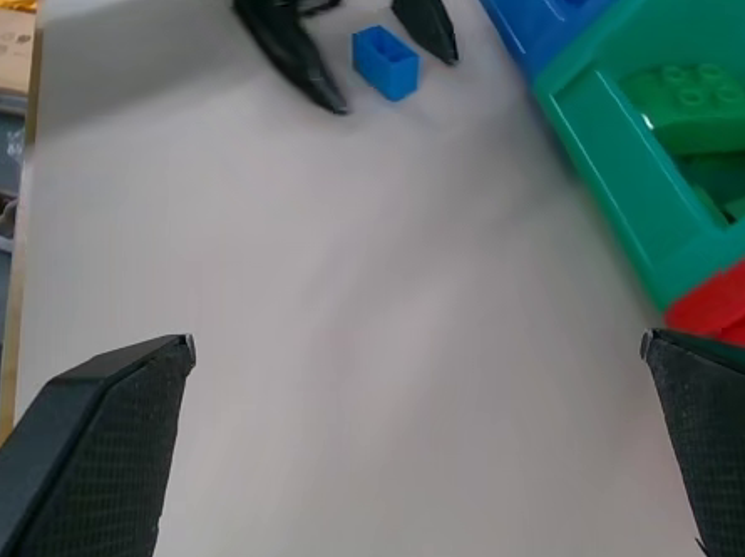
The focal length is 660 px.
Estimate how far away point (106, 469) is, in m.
0.071
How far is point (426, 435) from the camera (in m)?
0.218
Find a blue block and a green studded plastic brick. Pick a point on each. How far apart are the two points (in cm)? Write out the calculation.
Blue block: at (384, 59), depth ~ 30.5 cm
Green studded plastic brick: at (698, 112), depth ~ 24.9 cm
Gap in the image plane ~ 12.6 cm
Depth gap = 30.5 - 24.9 = 5.6 cm
Distance = sqrt(gap in the image plane**2 + depth gap**2) = sqrt(12.6**2 + 5.6**2) = 13.8 cm
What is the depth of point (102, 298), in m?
0.251
